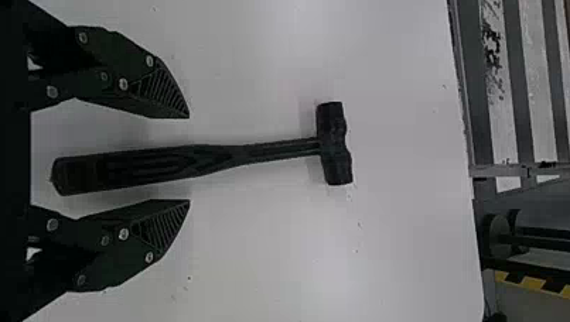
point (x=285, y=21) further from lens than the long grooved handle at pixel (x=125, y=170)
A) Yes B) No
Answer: A
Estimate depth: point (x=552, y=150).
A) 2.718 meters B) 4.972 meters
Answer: A
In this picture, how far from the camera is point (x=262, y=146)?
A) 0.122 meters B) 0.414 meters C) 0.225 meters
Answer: C
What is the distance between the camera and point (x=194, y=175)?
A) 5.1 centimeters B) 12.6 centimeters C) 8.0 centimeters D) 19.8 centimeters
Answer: D
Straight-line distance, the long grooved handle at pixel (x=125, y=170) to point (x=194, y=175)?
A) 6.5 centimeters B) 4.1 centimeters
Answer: B
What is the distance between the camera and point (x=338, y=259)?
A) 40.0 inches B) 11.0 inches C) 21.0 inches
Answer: B
